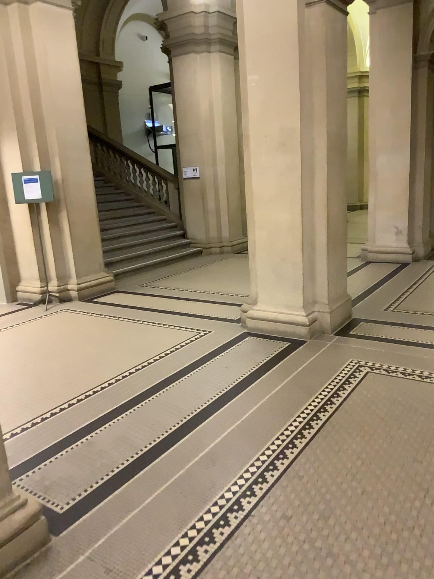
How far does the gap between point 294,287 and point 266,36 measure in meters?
2.33

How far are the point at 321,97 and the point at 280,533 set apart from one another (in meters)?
3.77

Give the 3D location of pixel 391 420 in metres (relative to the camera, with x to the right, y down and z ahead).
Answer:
(1.12, 0.88, 3.07)

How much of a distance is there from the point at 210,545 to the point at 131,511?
47 centimetres

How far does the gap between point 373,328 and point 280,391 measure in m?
1.64

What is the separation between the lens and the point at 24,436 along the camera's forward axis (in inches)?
123

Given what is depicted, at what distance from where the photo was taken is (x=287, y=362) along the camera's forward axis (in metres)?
4.14

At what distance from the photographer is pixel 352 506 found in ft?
7.65

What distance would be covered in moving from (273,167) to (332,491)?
118 inches

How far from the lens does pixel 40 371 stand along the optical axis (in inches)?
168

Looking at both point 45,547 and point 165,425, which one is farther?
point 165,425

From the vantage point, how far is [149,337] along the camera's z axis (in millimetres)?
4965

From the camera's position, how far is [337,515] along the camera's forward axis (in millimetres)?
2275

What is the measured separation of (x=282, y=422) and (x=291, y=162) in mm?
2432

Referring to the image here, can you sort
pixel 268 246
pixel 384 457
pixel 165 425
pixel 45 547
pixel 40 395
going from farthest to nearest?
1. pixel 268 246
2. pixel 40 395
3. pixel 165 425
4. pixel 384 457
5. pixel 45 547

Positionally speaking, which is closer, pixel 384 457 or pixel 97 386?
pixel 384 457

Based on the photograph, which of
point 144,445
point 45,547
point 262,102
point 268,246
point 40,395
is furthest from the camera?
point 268,246

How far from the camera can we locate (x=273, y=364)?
4.10 meters

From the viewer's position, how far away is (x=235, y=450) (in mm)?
2877

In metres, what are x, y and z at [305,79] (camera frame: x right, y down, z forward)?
(0.82, -1.87, 4.40)

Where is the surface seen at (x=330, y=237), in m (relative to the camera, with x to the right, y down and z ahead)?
(1.12, -0.45, 4.70)

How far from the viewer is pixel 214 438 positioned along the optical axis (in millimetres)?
3014
